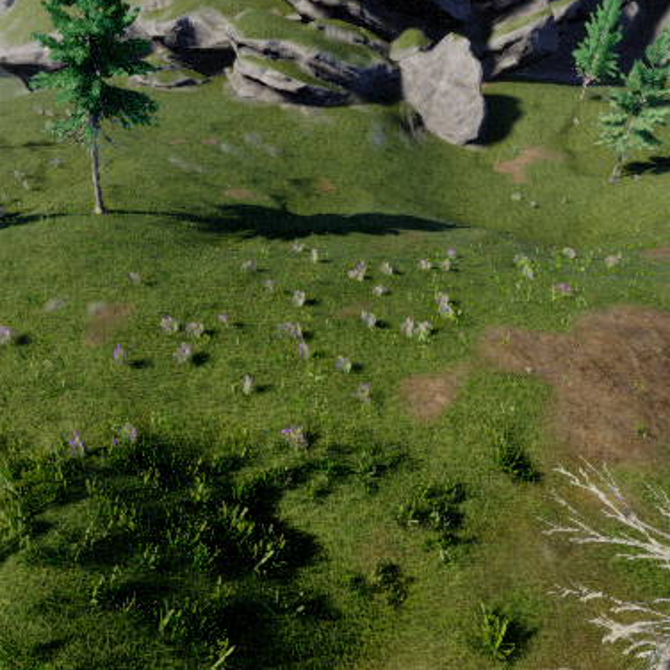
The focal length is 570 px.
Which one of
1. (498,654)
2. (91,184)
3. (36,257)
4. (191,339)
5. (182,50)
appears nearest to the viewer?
(498,654)

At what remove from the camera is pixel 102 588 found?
432 inches

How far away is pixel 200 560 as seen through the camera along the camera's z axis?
12.7 meters

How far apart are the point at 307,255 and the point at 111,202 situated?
11168mm

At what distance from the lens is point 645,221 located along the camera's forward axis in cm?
3807

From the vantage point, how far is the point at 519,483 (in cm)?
1560

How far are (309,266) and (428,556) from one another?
46.9 feet

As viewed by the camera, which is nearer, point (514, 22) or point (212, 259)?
point (212, 259)

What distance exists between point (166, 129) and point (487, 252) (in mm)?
24522

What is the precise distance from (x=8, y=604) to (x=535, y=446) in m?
12.7

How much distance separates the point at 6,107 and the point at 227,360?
34598 millimetres

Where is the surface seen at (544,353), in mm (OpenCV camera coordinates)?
(6537, 440, 18974)

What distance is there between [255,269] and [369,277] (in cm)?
500

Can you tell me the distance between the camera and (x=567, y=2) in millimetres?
50536

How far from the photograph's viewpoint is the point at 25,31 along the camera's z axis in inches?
1897

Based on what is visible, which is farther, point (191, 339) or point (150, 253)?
point (150, 253)

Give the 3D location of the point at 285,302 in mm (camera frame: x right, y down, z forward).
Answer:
(-1936, -1365, 22112)

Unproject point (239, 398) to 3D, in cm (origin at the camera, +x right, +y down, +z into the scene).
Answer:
(-290, 180, 1743)

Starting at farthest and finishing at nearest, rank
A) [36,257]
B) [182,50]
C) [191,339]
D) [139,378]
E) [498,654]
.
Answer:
[182,50]
[36,257]
[191,339]
[139,378]
[498,654]

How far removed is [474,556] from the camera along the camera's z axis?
44.8ft

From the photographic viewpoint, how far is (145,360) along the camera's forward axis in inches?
721

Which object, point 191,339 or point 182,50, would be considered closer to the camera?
point 191,339

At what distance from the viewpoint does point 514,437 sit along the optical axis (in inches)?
651
